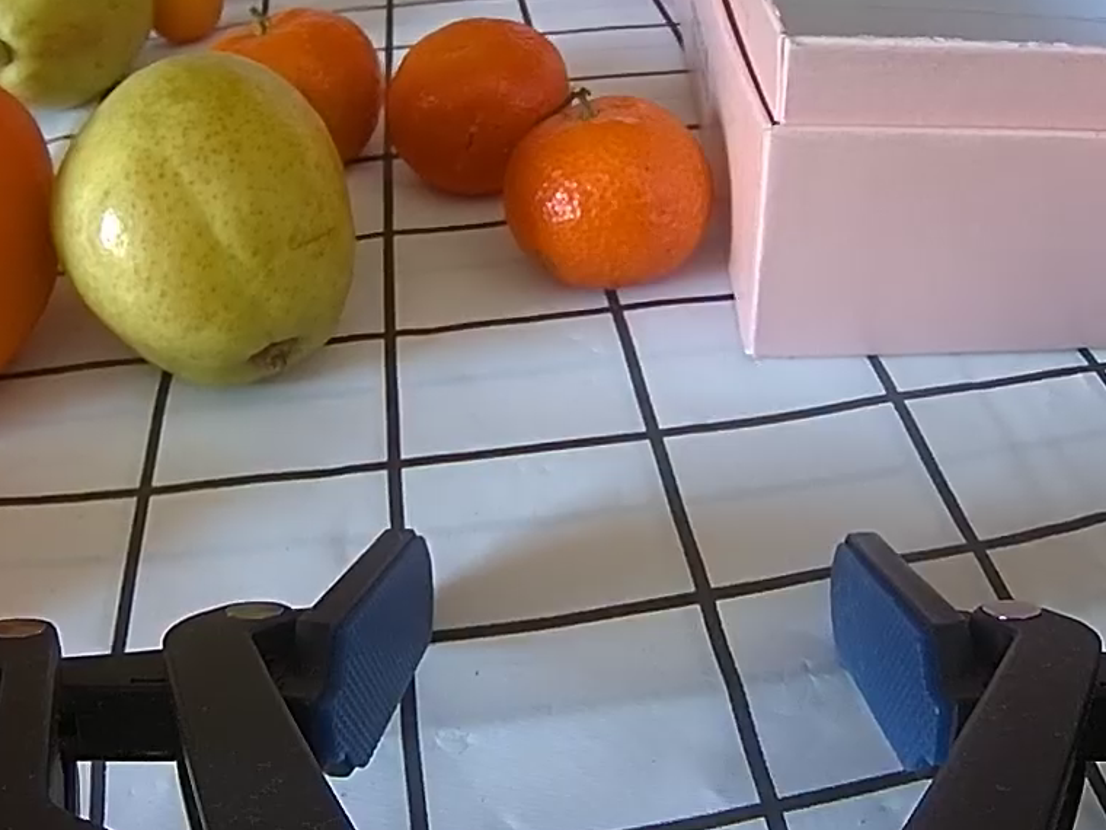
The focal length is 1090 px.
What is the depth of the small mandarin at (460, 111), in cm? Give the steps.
Real size ≈ 4.5 cm
Edges: (417, 173), (522, 25)
Apparent size = √((522 - 417)² + (173 - 25)²) = 181 px
Depth = focal length × real size / apparent size = 1090 × 4.5 / 181 = 27.1 cm
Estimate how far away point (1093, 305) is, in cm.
21.1
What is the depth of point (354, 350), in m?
0.22
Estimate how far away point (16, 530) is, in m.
0.17
